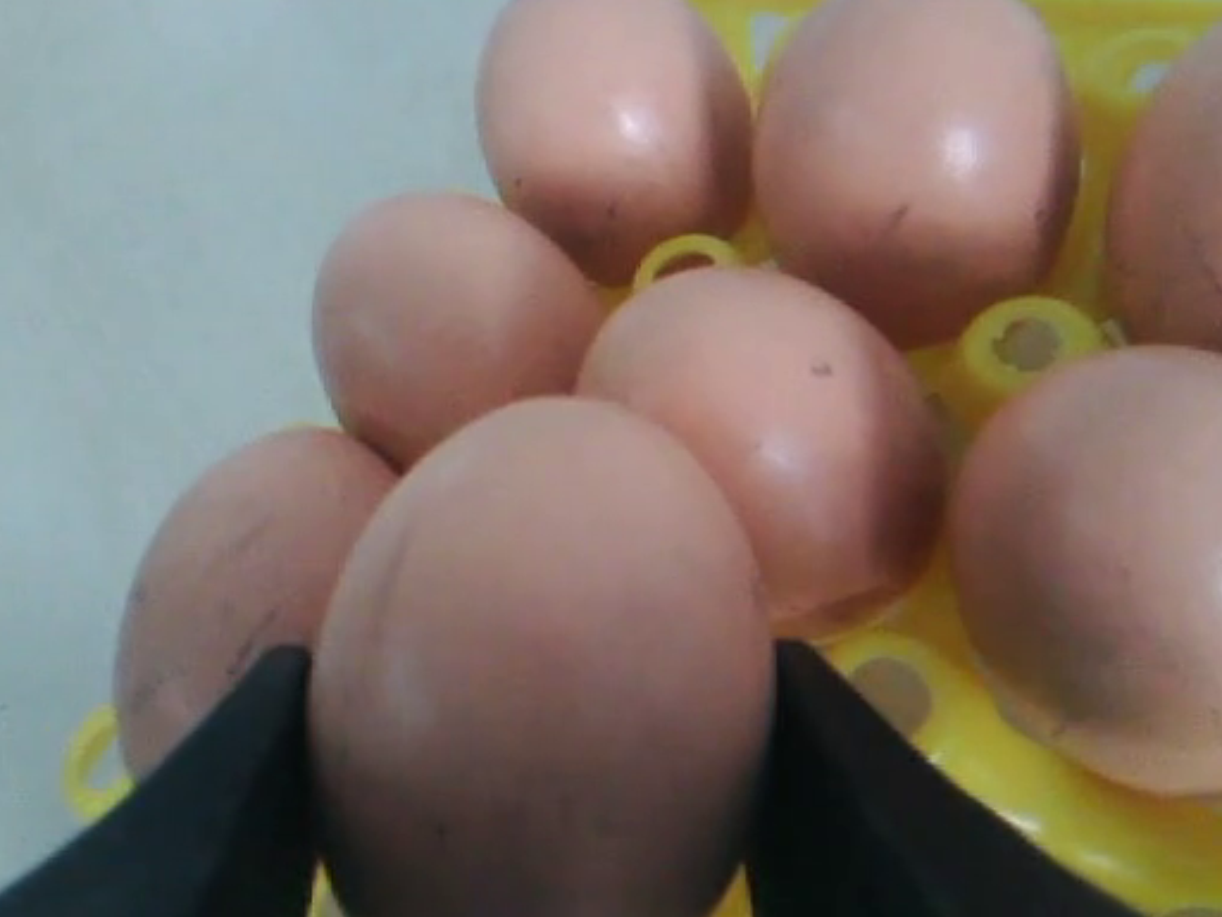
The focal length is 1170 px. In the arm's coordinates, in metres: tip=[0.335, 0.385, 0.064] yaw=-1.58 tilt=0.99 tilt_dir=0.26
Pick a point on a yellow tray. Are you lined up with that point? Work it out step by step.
Yellow tray: at (1023, 337)
Where the gripper would land if it went straight down: (536, 725)
Gap right in the picture: about 0.057 m
Gap up in the picture: about 0.051 m
Picture right, in the arm's axes = (cos(yaw), sin(yaw)) = (cos(-1.58), sin(-1.58)) = (-0.009, -1.000)
Picture up, in the arm's axes = (-sin(yaw), cos(yaw)) = (1.000, -0.009)
Move = gap right * picture right + gap up * picture up = 0.057 * (-0.009, -1.000) + 0.051 * (1.000, -0.009) = (0.050, -0.057) m
New position = tip + move = (0.335, 0.385) + (0.050, -0.057) = (0.385, 0.328) m
Length of the move = sqrt(0.050^2 + (-0.057)^2) = 0.076 m
Lined up (within 0.02 m)? 0.076 >= 0.02, so no
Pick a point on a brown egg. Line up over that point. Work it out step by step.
Brown egg: at (541, 715)
Where the gripper would land if it went straight down: (536, 725)
Gap right in the picture: about 0.011 m
Gap up in the picture: about -0.008 m
Picture right, in the arm's axes = (cos(yaw), sin(yaw)) = (cos(-1.58), sin(-1.58)) = (-0.009, -1.000)
Picture up, in the arm's axes = (-sin(yaw), cos(yaw)) = (1.000, -0.009)
Move = gap right * picture right + gap up * picture up = 0.011 * (-0.009, -1.000) + (-0.008) * (1.000, -0.009) = (-0.008, -0.011) m
New position = tip + move = (0.335, 0.385) + (-0.008, -0.011) = (0.327, 0.374) m
Length of the move = sqrt((-0.008)^2 + (-0.011)^2) = 0.014 m
Lined up to begin with (within 0.02 m)? 0.014 < 0.02, so yes
